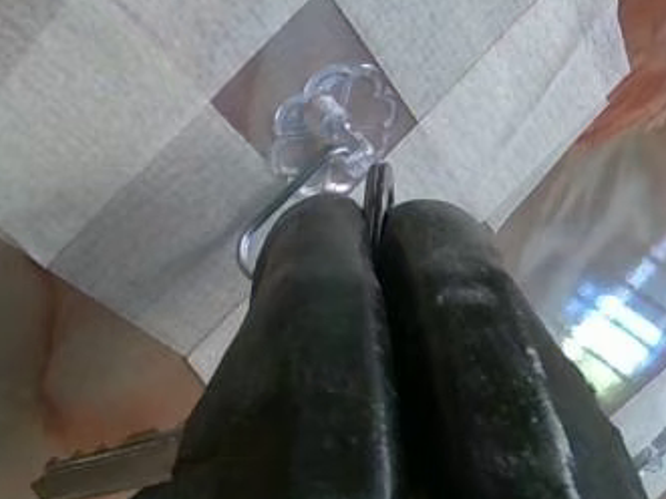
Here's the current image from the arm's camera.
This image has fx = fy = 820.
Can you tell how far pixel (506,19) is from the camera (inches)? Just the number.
5.2

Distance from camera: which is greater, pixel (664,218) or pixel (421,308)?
pixel (664,218)

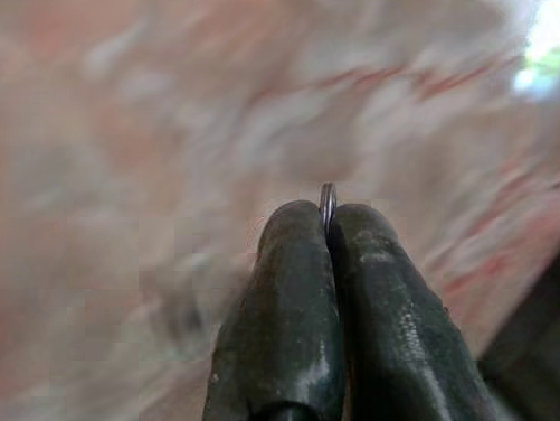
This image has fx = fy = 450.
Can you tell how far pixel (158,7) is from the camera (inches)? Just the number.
6.4

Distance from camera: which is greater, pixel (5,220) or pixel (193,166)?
pixel (193,166)

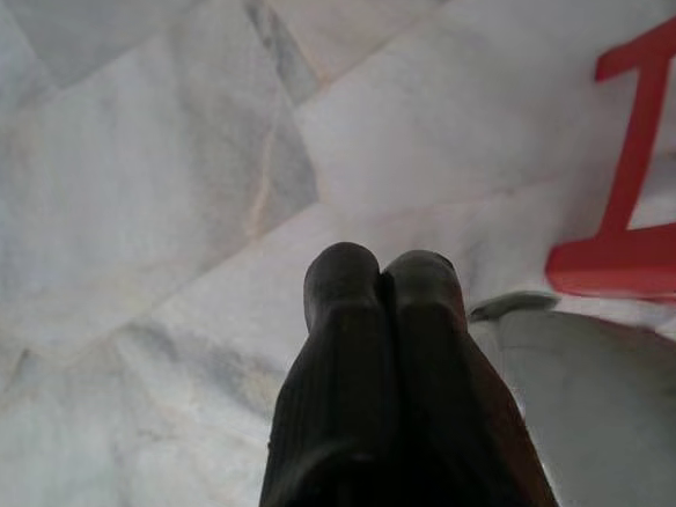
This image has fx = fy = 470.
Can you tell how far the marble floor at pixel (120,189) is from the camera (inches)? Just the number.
26.3

